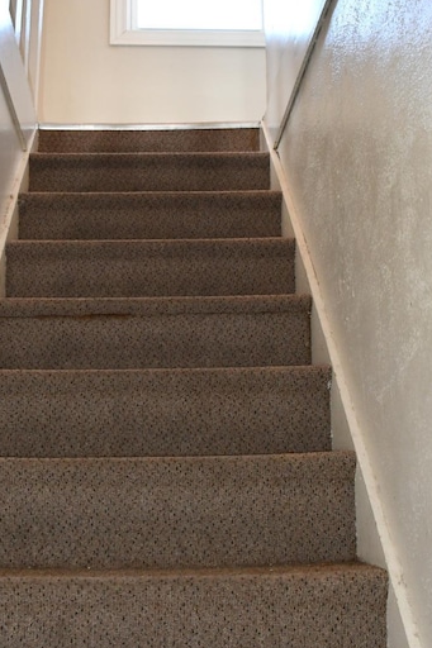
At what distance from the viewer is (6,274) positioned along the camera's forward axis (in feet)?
8.47

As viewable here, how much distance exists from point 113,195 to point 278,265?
67 cm

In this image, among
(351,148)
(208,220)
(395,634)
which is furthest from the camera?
(208,220)

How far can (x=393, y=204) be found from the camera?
1543 mm

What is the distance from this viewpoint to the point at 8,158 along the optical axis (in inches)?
109

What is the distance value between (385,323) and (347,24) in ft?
2.20

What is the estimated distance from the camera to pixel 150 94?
472 centimetres

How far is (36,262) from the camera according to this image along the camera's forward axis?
261 centimetres

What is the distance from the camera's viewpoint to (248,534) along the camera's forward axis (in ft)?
5.91

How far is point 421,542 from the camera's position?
1.46m

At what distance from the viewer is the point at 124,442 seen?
6.62ft

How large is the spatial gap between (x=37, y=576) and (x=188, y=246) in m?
1.29

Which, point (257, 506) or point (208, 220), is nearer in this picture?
point (257, 506)

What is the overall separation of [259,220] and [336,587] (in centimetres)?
149

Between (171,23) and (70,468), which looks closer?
(70,468)

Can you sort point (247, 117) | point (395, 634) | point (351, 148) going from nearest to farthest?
1. point (395, 634)
2. point (351, 148)
3. point (247, 117)

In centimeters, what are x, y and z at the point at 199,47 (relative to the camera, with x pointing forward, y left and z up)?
(474, 9, 149)

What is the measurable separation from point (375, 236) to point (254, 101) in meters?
3.23

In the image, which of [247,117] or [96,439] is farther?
[247,117]

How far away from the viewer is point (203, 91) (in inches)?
186

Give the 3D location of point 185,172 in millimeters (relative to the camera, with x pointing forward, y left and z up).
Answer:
(3207, 109, 545)

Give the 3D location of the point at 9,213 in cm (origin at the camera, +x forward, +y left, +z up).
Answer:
(272, 63, 34)

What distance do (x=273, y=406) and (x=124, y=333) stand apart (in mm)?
462
